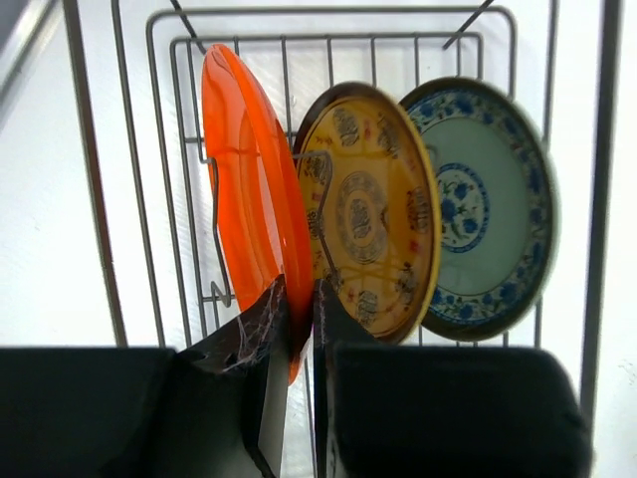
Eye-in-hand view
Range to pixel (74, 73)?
Around 10.2 in.
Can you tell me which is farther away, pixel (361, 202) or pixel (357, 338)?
Pixel (361, 202).
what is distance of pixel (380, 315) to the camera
Around 7.8 in.
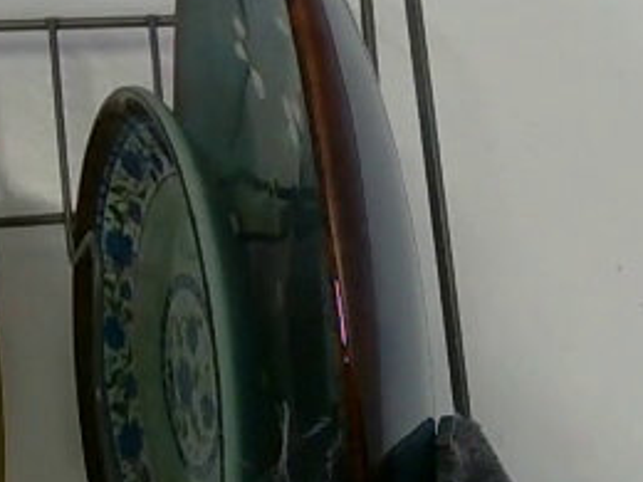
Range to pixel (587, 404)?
Around 13.3 in.
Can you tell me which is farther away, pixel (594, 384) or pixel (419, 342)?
Pixel (594, 384).
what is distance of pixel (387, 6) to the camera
Around 14.0 in.
